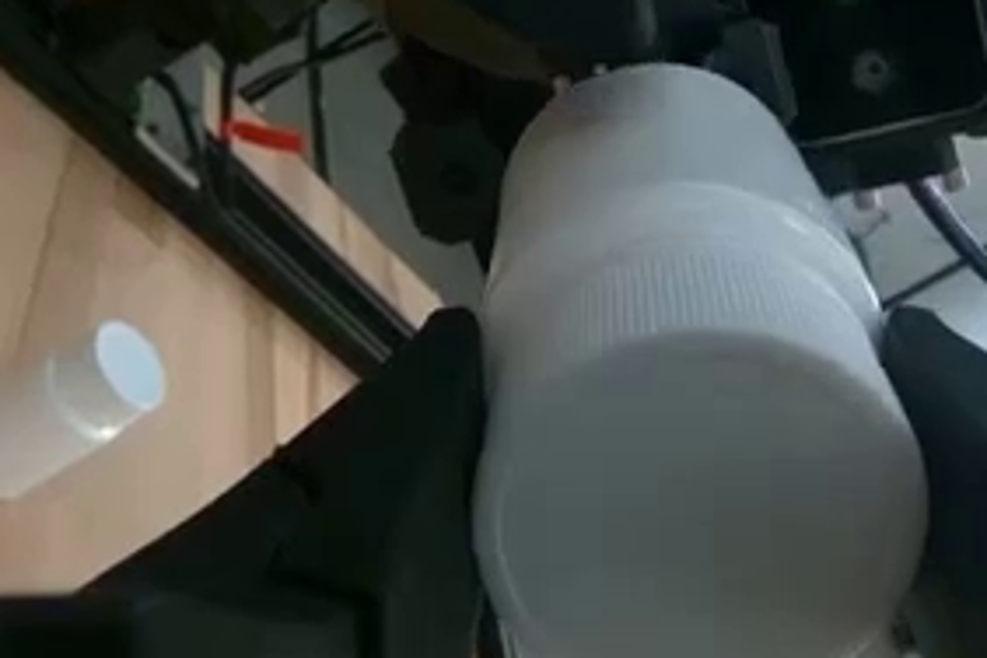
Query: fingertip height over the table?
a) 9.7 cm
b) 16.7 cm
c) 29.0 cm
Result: c) 29.0 cm
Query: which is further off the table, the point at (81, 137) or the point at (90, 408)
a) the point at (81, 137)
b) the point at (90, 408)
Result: b) the point at (90, 408)
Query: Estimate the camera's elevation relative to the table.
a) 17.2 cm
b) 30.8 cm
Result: b) 30.8 cm
